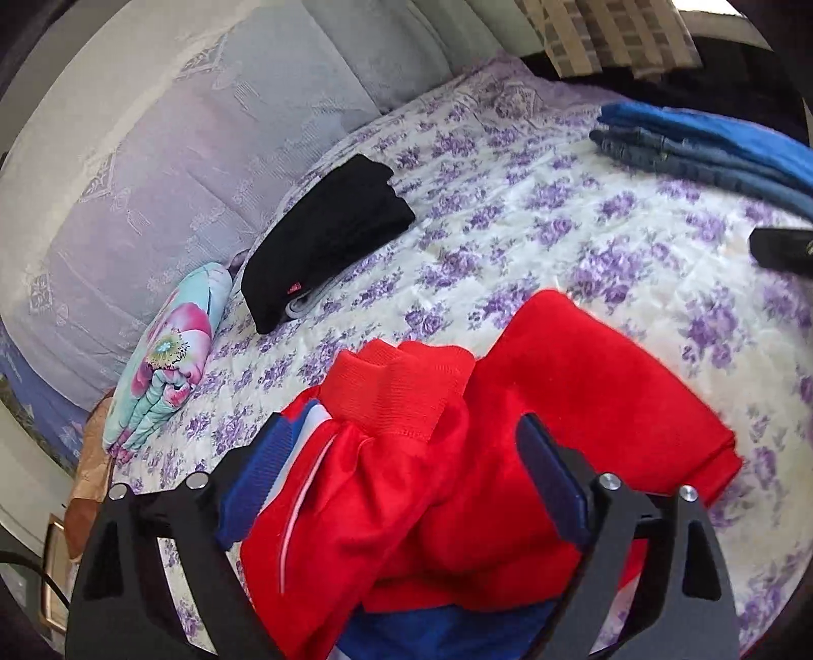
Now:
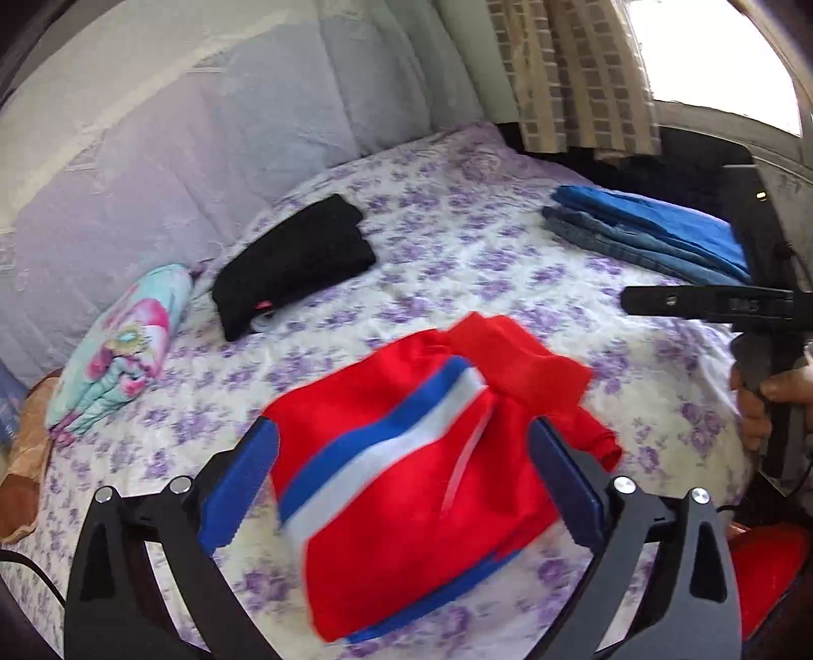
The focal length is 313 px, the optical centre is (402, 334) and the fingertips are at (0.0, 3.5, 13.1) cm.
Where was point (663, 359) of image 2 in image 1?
[773, 313]
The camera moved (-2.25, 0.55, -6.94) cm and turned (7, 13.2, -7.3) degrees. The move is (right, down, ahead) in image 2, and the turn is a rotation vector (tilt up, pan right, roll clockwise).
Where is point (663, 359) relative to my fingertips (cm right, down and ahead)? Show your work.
In image 1: (773, 313)
Lens distortion: too large to triangulate
Depth ≈ 20.0 cm
Right of the camera ≈ 22.6 cm
Down from the camera ≈ 2.2 cm
From the fingertips = (right, down, depth) - fingertips = (22.6, 2.2, 20.0) - (0.0, 3.5, 13.1) = (22.6, -1.3, 6.9) cm
Between the fingers? no
